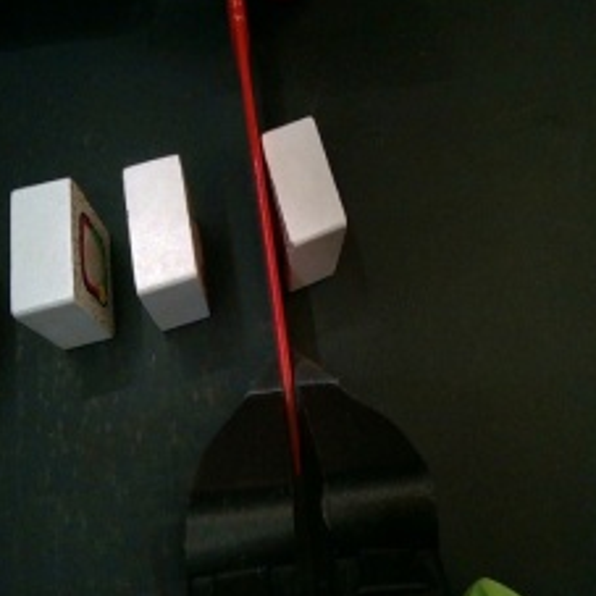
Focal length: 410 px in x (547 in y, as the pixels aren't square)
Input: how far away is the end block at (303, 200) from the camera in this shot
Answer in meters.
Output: approx. 0.143 m
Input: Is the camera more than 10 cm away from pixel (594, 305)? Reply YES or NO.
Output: YES
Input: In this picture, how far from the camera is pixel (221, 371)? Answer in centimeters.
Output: approx. 16.7 cm
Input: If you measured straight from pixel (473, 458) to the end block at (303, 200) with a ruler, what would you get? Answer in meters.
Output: approx. 0.101 m
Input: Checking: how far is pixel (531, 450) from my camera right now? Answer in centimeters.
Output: approx. 16.4 cm
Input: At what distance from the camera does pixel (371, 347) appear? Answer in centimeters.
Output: approx. 17.2 cm
